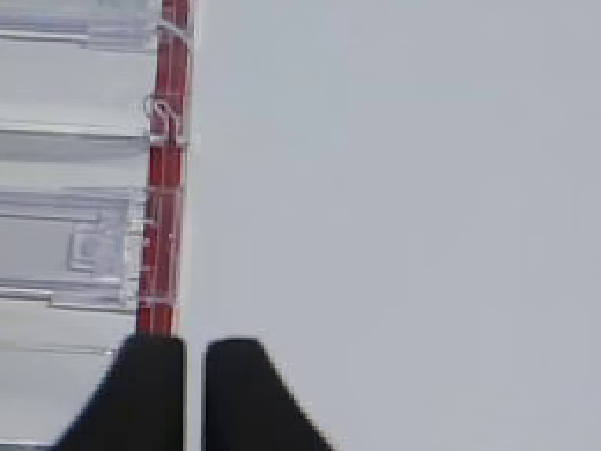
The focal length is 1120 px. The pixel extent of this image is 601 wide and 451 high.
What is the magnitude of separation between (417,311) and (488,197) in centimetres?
5.0

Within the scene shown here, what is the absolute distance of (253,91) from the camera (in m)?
0.38

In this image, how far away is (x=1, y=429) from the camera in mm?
305

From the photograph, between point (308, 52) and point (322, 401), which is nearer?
point (322, 401)

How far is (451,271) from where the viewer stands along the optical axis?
0.35 meters

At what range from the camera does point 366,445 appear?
31.7cm

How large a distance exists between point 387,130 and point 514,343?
0.08 meters

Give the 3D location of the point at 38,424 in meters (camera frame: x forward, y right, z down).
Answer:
(0.308, -0.072, 0.054)

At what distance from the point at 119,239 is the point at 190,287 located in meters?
0.03

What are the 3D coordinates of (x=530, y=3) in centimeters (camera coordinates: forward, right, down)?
(42.1, 8.4, -8.2)

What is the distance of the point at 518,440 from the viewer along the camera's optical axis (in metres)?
0.33

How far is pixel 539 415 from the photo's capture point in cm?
33.0

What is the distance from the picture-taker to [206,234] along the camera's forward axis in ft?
1.13

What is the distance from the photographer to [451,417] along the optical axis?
12.82 inches

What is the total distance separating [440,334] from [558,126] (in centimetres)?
9.5

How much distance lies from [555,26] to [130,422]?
35.1 cm

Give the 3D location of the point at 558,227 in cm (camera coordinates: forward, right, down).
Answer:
(36.6, 8.1, 0.0)

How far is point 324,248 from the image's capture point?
34.9 centimetres

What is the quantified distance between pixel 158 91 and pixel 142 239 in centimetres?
6.0
